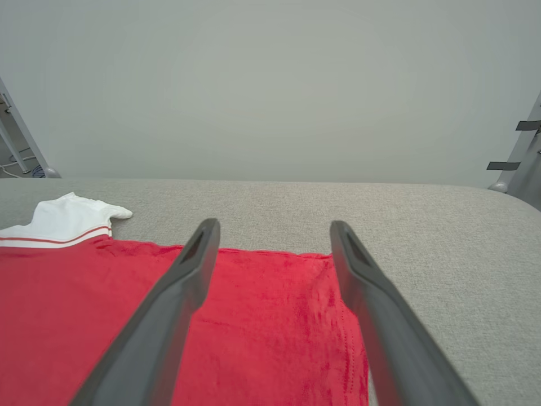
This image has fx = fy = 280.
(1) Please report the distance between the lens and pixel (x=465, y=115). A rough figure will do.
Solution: 55 cm
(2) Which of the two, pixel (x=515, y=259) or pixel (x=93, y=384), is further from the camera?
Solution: Pixel (x=515, y=259)
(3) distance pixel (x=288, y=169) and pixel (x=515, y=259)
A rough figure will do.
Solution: 47 cm
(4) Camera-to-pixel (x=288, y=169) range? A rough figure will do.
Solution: 68 cm
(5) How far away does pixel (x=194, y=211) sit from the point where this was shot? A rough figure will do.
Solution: 37 cm
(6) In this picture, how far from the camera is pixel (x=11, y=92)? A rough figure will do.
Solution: 64 cm
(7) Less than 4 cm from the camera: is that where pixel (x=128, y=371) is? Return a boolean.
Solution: False
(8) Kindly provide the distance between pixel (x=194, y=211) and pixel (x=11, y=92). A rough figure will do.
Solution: 67 cm
